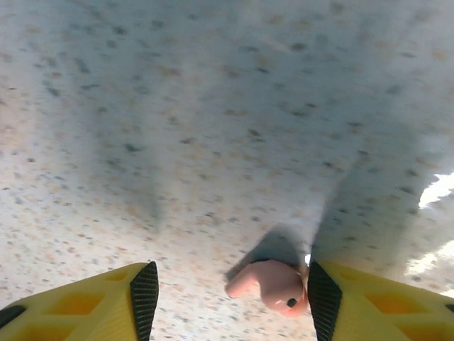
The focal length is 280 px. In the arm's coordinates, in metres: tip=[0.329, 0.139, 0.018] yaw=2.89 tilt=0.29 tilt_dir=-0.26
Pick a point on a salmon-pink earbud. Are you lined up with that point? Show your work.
Salmon-pink earbud: at (273, 286)
Spot straight below the gripper: (239, 256)
Offset right in the image ~ 0.013 m
Offset up in the image ~ -0.004 m
Image right, in the arm's axes = (cos(yaw), sin(yaw)) = (cos(2.89), sin(2.89)) = (-0.969, 0.249)
Image up, in the arm's axes = (-sin(yaw), cos(yaw)) = (-0.249, -0.969)
Move = offset right * image right + offset up * image up = 0.013 * (-0.969, 0.249) + (-0.004) * (-0.249, -0.969) = (-0.012, 0.007) m
New position = tip + move = (0.329, 0.139) + (-0.012, 0.007) = (0.317, 0.146) m
Distance to move = sqrt((-0.012)**2 + 0.007**2) = 0.014 m
Lined up (within 0.02 m)? 0.014 < 0.02, so yes
